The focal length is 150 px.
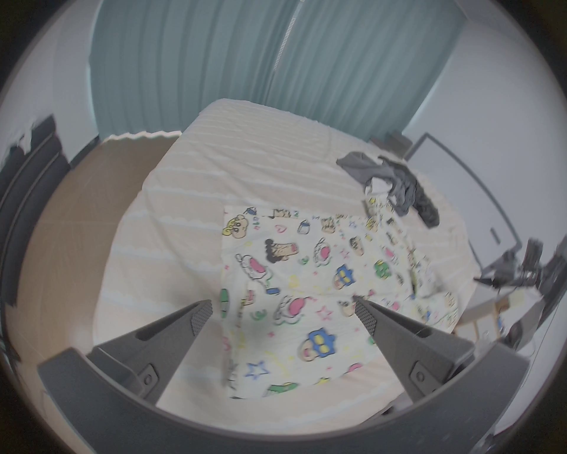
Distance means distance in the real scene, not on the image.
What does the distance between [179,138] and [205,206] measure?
1.160 ft

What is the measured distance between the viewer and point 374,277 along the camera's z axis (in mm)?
294

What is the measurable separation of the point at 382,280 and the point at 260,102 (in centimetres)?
145.8

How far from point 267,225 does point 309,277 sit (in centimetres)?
12.1

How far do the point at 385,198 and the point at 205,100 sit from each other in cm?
145.3

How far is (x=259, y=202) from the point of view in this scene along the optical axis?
32.2 centimetres

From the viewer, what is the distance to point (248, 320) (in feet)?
0.563

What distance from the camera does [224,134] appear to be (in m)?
0.479

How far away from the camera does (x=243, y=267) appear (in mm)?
214

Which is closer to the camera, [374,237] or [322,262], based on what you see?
[322,262]

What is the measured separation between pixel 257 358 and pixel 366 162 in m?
0.670

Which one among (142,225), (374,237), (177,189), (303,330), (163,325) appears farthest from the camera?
(374,237)

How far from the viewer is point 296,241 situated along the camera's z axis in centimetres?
28.7

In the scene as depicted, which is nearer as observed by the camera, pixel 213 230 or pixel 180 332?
pixel 180 332

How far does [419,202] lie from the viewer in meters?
0.577

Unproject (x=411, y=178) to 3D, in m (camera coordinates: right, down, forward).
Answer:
(0.652, -0.245, 0.618)

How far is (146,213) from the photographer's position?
8.94 inches

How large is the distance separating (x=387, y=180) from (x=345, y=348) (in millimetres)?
561

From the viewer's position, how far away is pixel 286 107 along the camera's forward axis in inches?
44.61

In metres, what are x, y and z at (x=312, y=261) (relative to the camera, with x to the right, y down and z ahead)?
(0.053, 0.061, 0.270)

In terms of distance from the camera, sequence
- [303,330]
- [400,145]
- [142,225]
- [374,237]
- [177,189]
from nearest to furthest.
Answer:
1. [303,330]
2. [142,225]
3. [177,189]
4. [374,237]
5. [400,145]

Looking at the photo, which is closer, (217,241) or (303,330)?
(303,330)

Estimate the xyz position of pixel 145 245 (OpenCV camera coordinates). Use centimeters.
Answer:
(-22.1, 2.9, 19.5)
